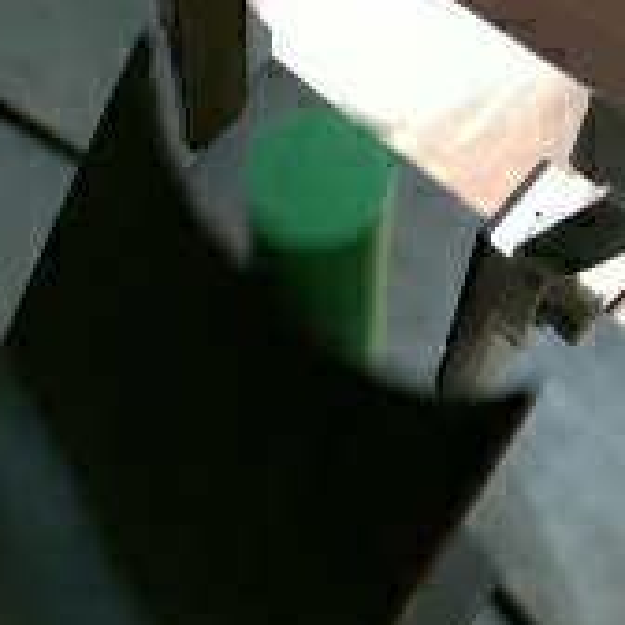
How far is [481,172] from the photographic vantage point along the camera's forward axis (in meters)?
0.570

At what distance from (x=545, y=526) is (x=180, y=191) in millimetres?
264

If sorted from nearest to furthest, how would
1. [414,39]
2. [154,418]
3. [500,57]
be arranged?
[154,418], [500,57], [414,39]

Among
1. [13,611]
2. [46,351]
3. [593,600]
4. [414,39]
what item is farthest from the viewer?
[414,39]

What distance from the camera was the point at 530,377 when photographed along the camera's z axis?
0.380 m

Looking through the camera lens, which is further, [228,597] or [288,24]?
[288,24]

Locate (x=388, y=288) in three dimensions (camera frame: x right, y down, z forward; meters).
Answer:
(0.054, -0.013, 0.418)

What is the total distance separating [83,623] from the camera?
0.106 metres

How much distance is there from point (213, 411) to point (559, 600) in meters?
0.246

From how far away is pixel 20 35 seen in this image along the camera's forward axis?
0.350m

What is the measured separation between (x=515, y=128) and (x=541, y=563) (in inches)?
13.88

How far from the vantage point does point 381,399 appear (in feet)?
0.340

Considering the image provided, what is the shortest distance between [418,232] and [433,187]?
0.050m

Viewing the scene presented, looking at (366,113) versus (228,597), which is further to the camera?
(366,113)

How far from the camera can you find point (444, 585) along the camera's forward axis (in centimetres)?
18.0

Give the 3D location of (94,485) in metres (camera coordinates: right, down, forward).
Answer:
(-0.051, 0.031, 0.134)

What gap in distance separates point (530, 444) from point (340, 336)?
258 mm

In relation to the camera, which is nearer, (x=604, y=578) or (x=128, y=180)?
(x=128, y=180)

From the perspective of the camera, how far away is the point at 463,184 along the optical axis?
0.573m

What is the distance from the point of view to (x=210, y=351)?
0.407 feet

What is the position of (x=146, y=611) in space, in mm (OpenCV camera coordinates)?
(-35, 48, 120)

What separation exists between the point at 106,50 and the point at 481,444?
39.1cm

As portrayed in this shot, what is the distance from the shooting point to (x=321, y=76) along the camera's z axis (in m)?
0.669
